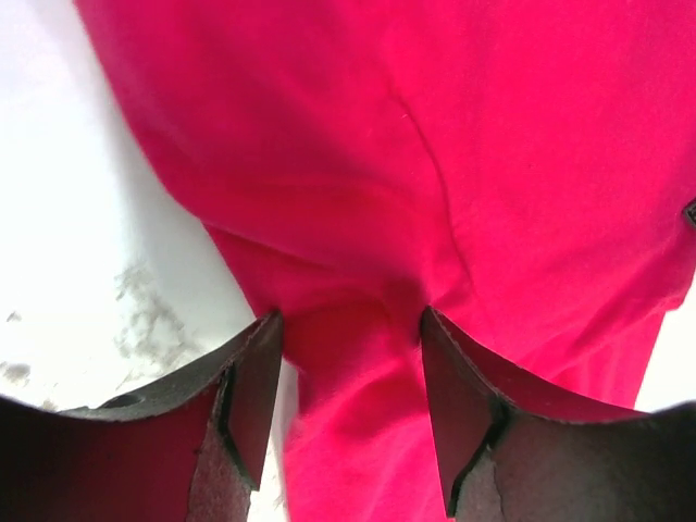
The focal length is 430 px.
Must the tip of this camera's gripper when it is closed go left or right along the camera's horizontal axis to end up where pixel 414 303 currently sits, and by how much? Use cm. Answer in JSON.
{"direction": "right", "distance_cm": 2.4}

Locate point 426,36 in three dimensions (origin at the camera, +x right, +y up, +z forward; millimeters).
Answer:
(21, 67, 124)

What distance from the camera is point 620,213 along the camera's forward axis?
0.18 meters

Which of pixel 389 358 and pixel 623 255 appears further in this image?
pixel 623 255

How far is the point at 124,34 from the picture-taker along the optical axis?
10.0 cm

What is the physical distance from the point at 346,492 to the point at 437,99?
168 mm

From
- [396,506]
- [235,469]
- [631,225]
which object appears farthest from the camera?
[396,506]

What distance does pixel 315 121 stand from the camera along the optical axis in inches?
4.80

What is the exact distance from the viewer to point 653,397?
28.8cm

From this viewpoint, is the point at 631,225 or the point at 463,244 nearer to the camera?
the point at 463,244

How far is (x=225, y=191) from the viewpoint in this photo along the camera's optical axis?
122mm

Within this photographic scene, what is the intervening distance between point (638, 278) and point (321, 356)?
16.1 cm

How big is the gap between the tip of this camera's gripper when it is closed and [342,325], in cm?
0.5

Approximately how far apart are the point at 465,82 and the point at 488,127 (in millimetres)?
19

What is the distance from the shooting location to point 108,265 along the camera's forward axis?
0.12 meters

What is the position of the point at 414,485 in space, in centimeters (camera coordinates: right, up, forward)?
(3.1, -11.2, 21.2)

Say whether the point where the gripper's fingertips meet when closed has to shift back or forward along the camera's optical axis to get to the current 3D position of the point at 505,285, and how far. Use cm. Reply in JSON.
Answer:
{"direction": "forward", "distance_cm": 2.5}

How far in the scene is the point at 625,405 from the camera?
24.8 cm

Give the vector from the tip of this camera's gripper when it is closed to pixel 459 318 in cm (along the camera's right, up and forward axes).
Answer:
(4.4, -0.4, 2.3)

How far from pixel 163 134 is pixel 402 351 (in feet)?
0.36

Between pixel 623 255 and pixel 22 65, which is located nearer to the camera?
pixel 22 65

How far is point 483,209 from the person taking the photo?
157mm

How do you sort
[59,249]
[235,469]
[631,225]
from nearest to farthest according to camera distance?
[235,469], [59,249], [631,225]

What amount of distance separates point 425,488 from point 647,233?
0.16m

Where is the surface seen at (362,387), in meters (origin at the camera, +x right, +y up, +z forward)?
(0.003, -0.048, 0.164)

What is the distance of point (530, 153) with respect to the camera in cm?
15.6

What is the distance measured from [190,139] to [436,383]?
0.10 metres
